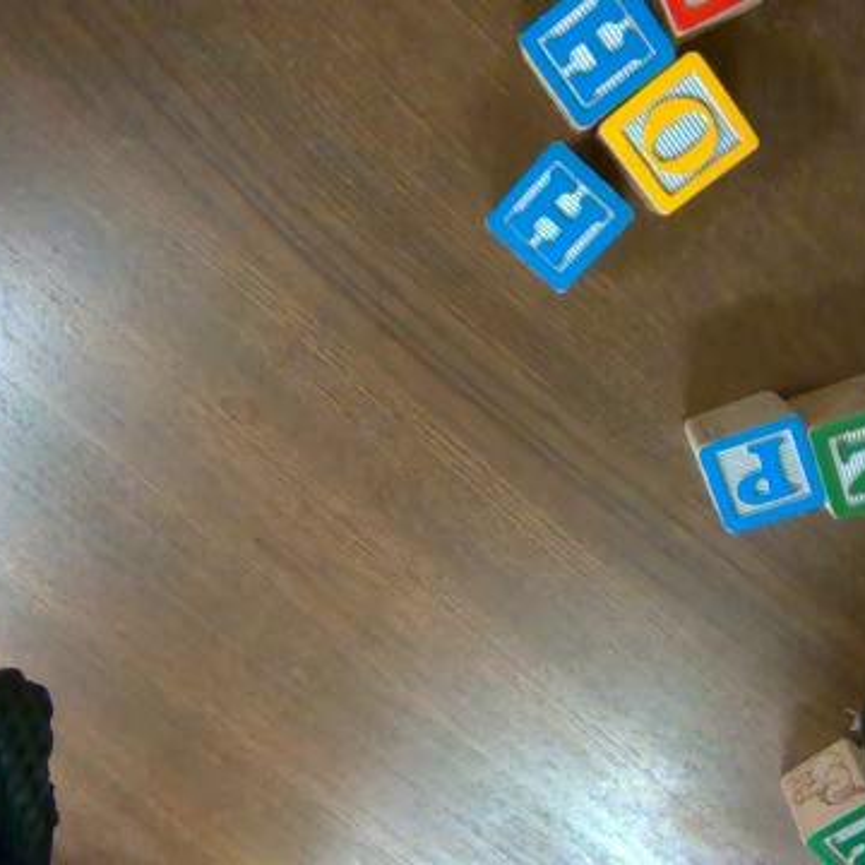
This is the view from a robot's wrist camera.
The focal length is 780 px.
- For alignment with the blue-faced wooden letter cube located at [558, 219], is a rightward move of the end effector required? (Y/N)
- Y
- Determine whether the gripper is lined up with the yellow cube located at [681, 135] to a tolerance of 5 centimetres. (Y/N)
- N
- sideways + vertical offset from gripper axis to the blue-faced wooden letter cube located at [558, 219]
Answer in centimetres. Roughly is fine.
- The gripper should go 3 centimetres right and 3 centimetres up.
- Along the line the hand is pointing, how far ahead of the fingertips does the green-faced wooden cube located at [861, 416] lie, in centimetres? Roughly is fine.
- Approx. 13 centimetres.
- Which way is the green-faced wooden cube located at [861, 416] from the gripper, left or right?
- Right, as far as I can tell.
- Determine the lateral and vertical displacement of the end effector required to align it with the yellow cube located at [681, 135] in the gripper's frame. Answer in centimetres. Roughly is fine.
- The in-plane displacement from the gripper axis to the yellow cube located at [681, 135] amounts to 7 centimetres right and 5 centimetres up.
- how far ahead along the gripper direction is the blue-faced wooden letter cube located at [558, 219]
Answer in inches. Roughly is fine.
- I'd say 6 inches.
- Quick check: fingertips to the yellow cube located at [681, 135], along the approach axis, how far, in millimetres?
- Approximately 148 millimetres.
